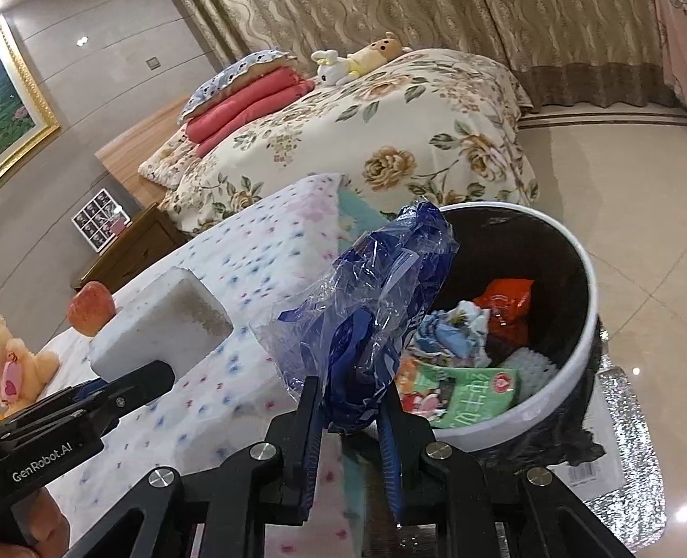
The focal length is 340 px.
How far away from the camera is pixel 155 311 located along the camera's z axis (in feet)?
0.496

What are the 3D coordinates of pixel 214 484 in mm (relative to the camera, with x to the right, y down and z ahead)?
(-31, 48, 65)

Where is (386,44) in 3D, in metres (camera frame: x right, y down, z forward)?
(0.167, -0.943, 1.103)

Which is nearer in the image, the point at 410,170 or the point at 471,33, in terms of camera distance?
the point at 410,170

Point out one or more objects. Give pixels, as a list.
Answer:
- silver foil sheet (622, 477)
- teddy bear (12, 356)

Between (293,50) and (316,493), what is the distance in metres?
2.280

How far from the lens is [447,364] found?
24.3cm

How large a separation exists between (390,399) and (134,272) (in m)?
1.542

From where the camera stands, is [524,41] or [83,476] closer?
[83,476]

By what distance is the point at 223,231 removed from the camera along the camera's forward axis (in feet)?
1.497

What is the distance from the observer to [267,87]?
125.6 centimetres

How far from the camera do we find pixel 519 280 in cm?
26.4

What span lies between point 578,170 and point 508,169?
1.801 feet

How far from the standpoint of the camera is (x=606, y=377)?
32.0 cm

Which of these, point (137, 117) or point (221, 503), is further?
point (137, 117)

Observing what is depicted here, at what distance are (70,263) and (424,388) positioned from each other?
1845 mm

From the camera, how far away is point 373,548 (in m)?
0.315

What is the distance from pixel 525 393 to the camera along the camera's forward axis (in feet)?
0.648
